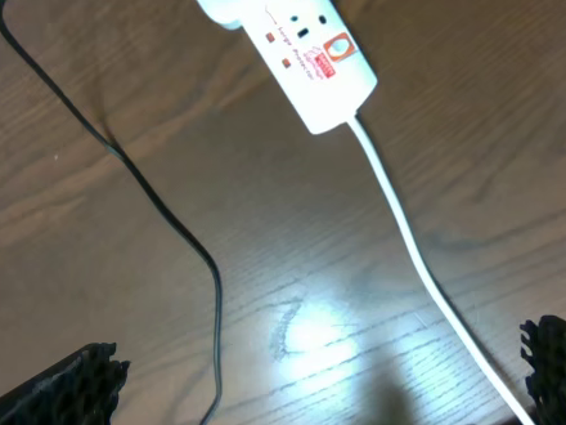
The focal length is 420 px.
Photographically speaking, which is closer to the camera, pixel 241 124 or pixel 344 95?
pixel 344 95

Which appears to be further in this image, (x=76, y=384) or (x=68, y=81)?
(x=68, y=81)

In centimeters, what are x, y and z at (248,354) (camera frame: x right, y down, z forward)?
(-3.1, 13.2, 39.0)

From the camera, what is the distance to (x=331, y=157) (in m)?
0.346

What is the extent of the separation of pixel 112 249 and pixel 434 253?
11.25 inches

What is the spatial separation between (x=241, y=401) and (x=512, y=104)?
0.356 meters

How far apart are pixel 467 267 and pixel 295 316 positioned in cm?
15.7

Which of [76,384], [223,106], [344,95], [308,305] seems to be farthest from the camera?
[308,305]

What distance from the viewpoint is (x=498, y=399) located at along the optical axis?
0.370 metres

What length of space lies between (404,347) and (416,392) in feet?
0.154

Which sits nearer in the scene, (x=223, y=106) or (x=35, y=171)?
(x=223, y=106)

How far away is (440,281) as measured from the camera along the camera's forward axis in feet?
1.165

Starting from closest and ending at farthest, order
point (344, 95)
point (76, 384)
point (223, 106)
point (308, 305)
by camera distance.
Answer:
1. point (76, 384)
2. point (344, 95)
3. point (223, 106)
4. point (308, 305)

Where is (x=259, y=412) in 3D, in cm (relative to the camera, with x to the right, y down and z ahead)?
(-2.2, 19.2, 40.1)

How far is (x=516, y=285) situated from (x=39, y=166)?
0.430m

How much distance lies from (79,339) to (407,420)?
1.053 feet

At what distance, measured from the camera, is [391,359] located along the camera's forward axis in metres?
0.375

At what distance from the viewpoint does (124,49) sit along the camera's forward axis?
13.78 inches

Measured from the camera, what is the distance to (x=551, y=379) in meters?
0.076

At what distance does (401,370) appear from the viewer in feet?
1.232

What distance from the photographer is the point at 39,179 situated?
0.381 m

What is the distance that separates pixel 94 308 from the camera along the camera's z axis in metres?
0.401

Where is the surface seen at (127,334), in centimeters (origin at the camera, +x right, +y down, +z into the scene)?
(-14.6, 11.5, 40.2)
